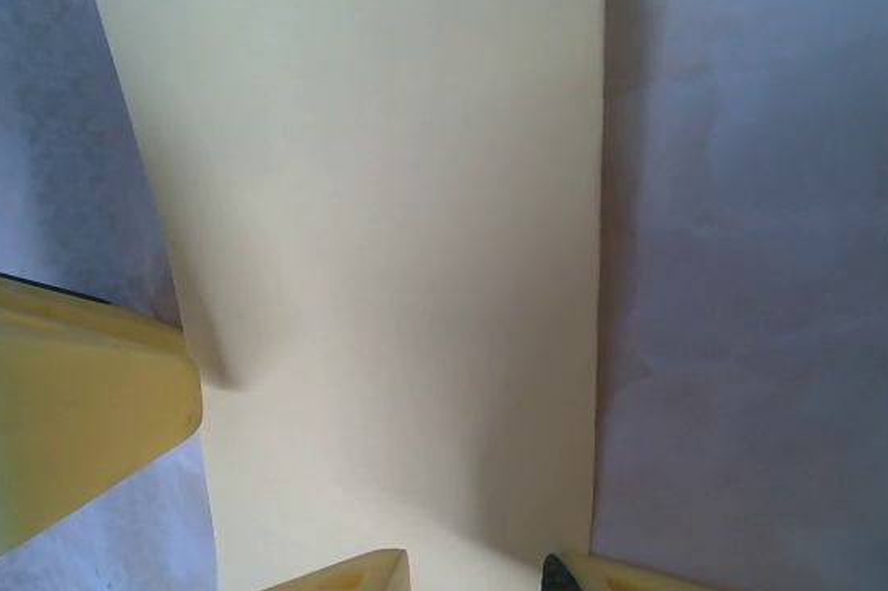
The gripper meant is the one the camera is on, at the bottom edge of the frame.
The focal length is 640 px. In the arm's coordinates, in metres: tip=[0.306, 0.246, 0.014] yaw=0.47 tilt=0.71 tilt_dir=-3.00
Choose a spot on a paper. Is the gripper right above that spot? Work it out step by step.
Paper: at (389, 187)
Going straight down, the gripper lands at: (507, 565)
Offset right in the image ≈ -0.022 m
Offset up in the image ≈ 0.056 m
Image right, in the arm's axes = (cos(yaw), sin(yaw)) = (cos(0.47), sin(0.47)) = (0.892, 0.453)
Image up, in the arm's axes = (-sin(yaw), cos(yaw)) = (-0.453, 0.892)
Move = offset right × image right + offset up × image up = -0.022 × (0.892, 0.453) + 0.056 × (-0.453, 0.892) = (-0.045, 0.040) m
New position = tip + move = (0.306, 0.246) + (-0.045, 0.040) = (0.261, 0.286) m
Length of the move = √((-0.045)² + 0.040²) = 0.060 m
Lined up (within 0.02 m)? 0.060 ≥ 0.02, so no
